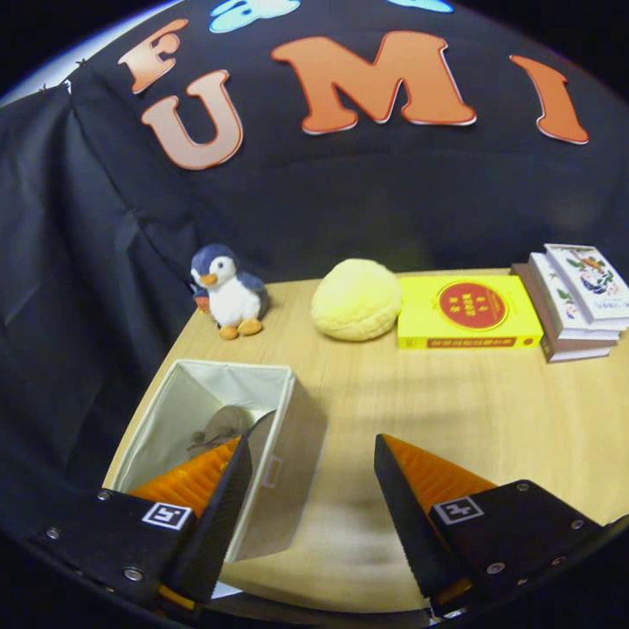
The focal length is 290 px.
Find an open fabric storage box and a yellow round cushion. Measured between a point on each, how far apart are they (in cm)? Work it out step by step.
Open fabric storage box: at (290, 420), depth ≈ 29.9 cm
Yellow round cushion: at (356, 300), depth ≈ 47.8 cm
Offset across the image ≈ 19.6 cm
Depth offset = 47.8 − 29.9 = 17.9 cm
Total distance = √(offset across the image² + depth offset²) = √(19.6² + 17.9²) = 26.5 cm
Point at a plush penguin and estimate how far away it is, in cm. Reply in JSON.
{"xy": [227, 293], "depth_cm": 59.5}
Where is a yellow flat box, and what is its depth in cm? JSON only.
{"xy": [468, 313], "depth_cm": 47.5}
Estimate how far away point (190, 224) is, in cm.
87.1
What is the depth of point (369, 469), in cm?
35.5
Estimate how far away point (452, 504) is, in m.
0.067
